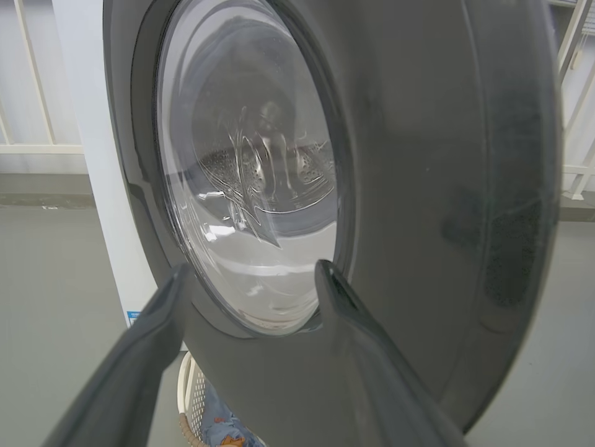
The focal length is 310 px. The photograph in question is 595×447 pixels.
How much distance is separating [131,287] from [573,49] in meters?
1.73

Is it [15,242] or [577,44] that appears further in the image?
[577,44]

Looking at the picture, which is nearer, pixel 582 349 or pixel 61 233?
pixel 582 349

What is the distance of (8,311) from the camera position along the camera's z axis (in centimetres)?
65.8

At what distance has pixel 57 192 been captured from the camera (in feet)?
3.65

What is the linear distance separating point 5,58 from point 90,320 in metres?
1.05

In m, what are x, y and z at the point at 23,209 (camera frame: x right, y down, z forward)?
(-1.120, -0.056, 1.112)

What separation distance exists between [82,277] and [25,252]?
27.2 cm

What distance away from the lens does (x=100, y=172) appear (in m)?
0.42

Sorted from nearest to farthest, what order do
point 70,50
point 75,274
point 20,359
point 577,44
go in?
point 70,50 → point 20,359 → point 75,274 → point 577,44

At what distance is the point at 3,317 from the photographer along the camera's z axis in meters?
0.64

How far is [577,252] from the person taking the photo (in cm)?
120.7

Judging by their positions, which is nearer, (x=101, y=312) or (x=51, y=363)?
(x=51, y=363)

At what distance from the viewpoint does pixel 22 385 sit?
50.9cm

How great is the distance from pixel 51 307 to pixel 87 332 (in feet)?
0.49

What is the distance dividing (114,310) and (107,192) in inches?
15.91

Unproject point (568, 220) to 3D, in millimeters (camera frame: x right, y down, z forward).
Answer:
(1194, -16, 1438)

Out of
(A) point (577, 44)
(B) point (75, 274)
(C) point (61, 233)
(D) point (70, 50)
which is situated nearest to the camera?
(D) point (70, 50)

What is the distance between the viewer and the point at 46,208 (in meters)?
1.13

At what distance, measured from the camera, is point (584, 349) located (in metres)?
0.77

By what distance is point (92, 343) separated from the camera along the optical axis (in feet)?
2.02

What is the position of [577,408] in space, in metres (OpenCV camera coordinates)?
(0.542, 0.357, 0.621)

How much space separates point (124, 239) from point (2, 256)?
73.3 centimetres
